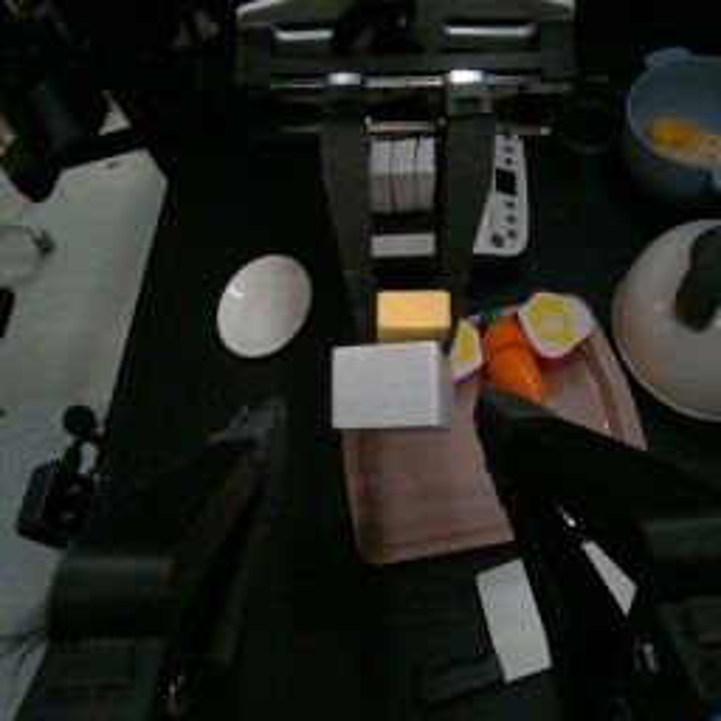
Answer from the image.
Need depth of the spot at (63, 325) from the camera. Use inches.
Answer: 58.0 in
So how far away from us is the spot at (136, 361) in this picture? Use inches.
Answer: 18.9 in
Depth of the spot at (207, 361) from the viewer? Use inches.
Answer: 18.4 in
From where this photo was taken, how far away is the spot at (333, 646)? Use inches.
Answer: 12.7 in
From this vantage point, how far off is the spot at (111, 483)? Use inches.
Answer: 16.3 in
Tell me how far it is between the spot at (136, 361) and the spot at (333, 646). Use inches.
Answer: 12.5 in
Please report the distance between the lens and the spot at (150, 581). Use inches.
Answer: 2.8 in
